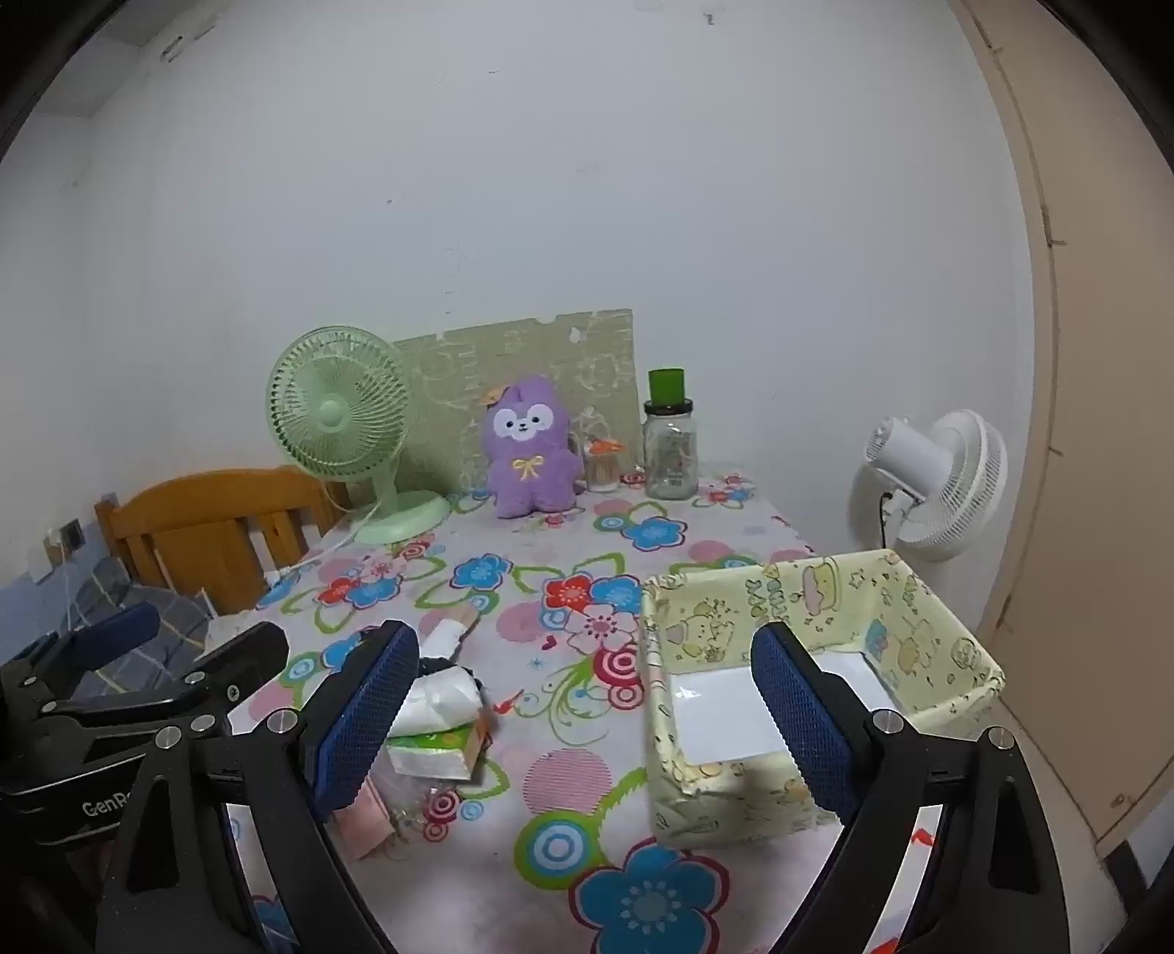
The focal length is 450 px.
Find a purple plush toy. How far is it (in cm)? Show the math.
Position in the image: (536, 468)
Endpoints: (485, 451), (568, 441)
Size in the image = √((568 - 485)² + (451 - 441)²) = 84 px
Real size ≈ 12.6 cm
Distance from the camera = focal length × real size / size in the image = 450 × 12.6 / 84 = 67.5 cm
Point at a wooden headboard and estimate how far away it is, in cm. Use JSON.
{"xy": [213, 505], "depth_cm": 74.9}
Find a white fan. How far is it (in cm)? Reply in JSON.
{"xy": [947, 475], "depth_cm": 59.0}
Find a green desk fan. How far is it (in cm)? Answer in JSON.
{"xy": [340, 412], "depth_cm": 51.1}
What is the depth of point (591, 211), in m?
0.630
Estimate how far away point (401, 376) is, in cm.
53.8
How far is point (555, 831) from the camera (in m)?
0.221
